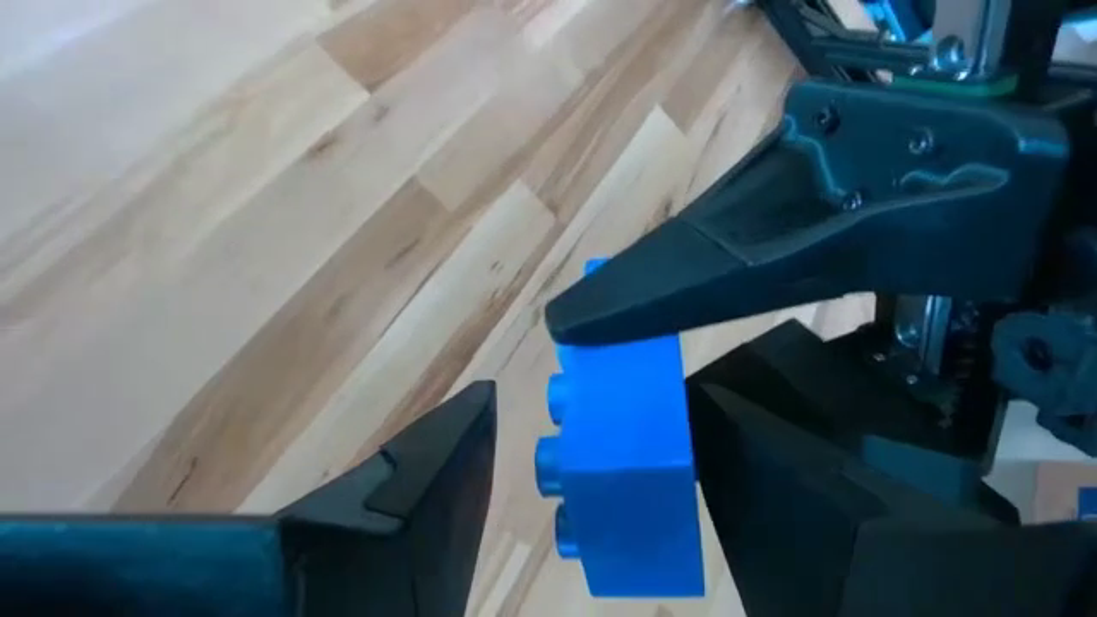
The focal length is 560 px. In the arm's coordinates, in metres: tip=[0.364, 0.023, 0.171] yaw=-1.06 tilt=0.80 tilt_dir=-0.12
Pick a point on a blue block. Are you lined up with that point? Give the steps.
Blue block: pixel (614, 465)
Going straight down, the gripper lands at: (603, 410)
Error right in the image ≈ -0.008 m
Error up in the image ≈ -0.010 m
Image right, in the arm's axes = (cos(yaw), sin(yaw)) = (cos(-1.06), sin(-1.06)) = (0.489, -0.872)
Image up, in the arm's axes = (-sin(yaw), cos(yaw)) = (0.872, 0.489)
Move = error right · image right + error up · image up = -0.008 · (0.489, -0.872) + (-0.010) · (0.872, 0.489) = (-0.013, 0.002) m
Goal = tip + move = (0.364, 0.023) + (-0.013, 0.002) = (0.351, 0.025) m
Distance to move = √((-0.013)² + 0.002²) = 0.013 m
Lined up (within 0.02 m)? 0.013 < 0.02, so yes
